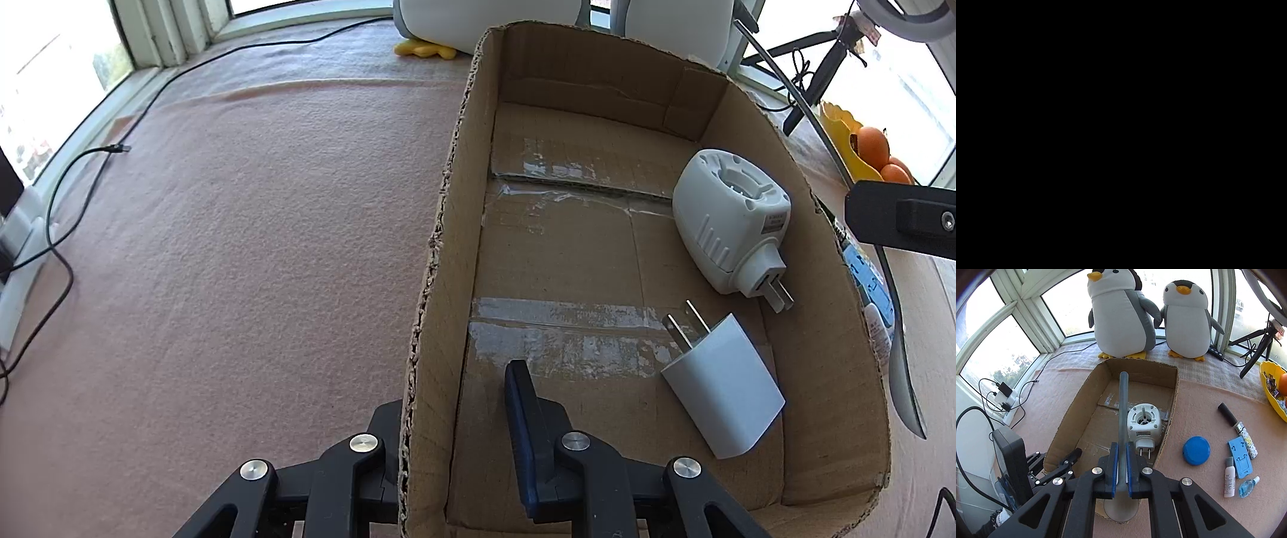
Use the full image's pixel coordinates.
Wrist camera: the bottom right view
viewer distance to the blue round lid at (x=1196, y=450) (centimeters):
17.9
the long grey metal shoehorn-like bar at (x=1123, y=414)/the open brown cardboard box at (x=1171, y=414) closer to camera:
long grey metal shoehorn-like bar
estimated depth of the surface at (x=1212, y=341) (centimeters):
28.2
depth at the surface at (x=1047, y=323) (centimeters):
40.5
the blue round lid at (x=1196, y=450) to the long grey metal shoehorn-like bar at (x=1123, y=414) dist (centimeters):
14.3
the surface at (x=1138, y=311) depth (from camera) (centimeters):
23.4
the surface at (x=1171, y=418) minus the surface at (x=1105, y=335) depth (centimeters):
-13.3
